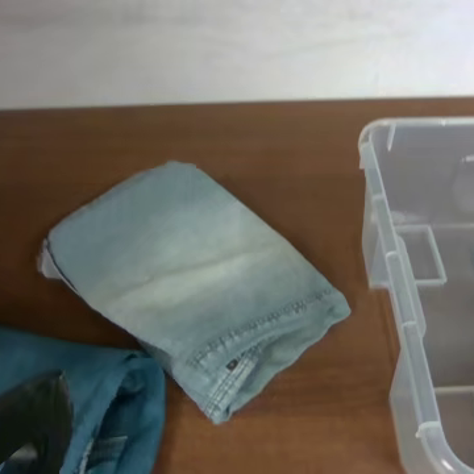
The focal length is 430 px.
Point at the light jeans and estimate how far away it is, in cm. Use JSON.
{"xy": [165, 252], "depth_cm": 39.6}
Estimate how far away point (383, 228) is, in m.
0.297
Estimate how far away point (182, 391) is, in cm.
36.4
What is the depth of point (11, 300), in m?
0.421
